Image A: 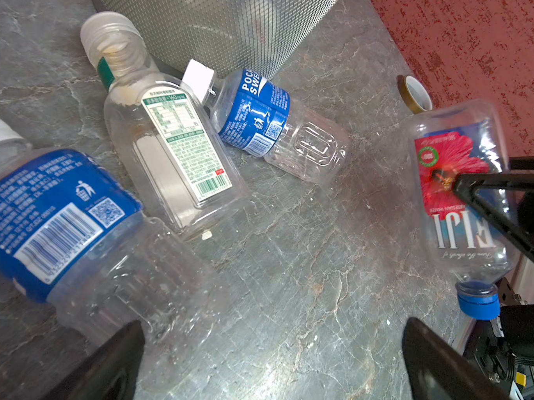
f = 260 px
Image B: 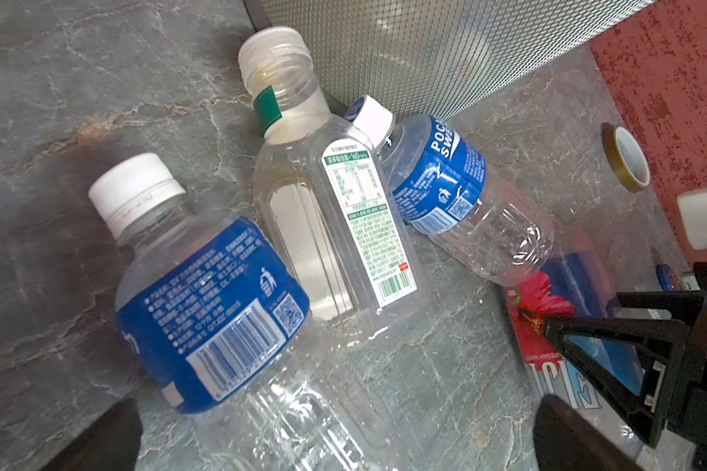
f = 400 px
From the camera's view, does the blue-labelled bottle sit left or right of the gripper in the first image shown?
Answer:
Left
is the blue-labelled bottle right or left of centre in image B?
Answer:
Left
